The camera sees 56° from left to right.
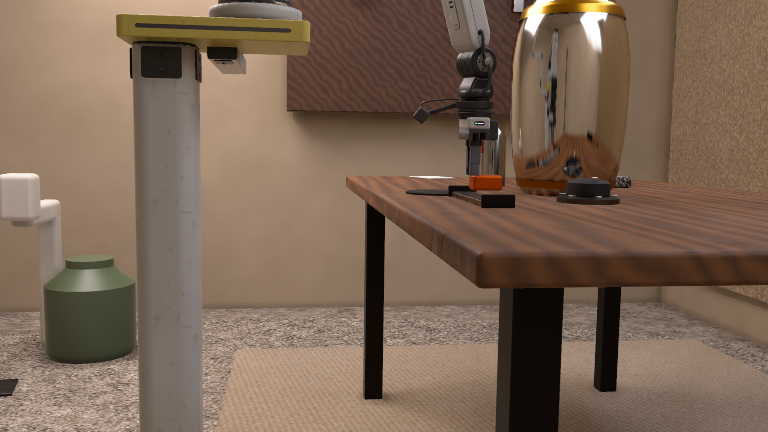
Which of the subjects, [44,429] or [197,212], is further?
[44,429]

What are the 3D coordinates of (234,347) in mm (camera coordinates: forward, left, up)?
(2970, 619, -544)

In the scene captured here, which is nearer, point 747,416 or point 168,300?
point 168,300

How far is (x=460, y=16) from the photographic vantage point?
48.73 inches

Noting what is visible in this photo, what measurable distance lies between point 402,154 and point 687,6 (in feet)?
5.218

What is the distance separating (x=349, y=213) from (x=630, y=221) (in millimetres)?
2681

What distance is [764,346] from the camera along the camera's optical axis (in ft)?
10.173

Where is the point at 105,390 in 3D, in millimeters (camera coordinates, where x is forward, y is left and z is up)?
(2438, 946, -593)

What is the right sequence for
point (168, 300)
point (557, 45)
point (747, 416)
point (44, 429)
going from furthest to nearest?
point (747, 416)
point (44, 429)
point (557, 45)
point (168, 300)

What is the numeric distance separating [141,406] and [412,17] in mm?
2767

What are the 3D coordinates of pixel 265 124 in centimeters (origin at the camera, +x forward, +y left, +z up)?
(358.3, 59.2, 45.7)

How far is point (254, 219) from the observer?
362.4 centimetres

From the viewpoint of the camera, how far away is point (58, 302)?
2.696 m

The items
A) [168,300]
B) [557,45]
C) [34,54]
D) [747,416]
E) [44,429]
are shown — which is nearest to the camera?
[168,300]

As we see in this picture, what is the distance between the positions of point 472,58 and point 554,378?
62.9cm

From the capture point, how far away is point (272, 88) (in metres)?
3.570

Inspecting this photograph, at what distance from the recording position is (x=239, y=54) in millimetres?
1120

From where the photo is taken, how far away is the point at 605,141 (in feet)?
4.944

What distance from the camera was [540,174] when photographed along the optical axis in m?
1.541

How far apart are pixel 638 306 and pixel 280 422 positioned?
2381 millimetres

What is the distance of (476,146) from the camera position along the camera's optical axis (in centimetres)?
128.5

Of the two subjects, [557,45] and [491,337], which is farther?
[491,337]

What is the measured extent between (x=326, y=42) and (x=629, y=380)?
6.654 ft
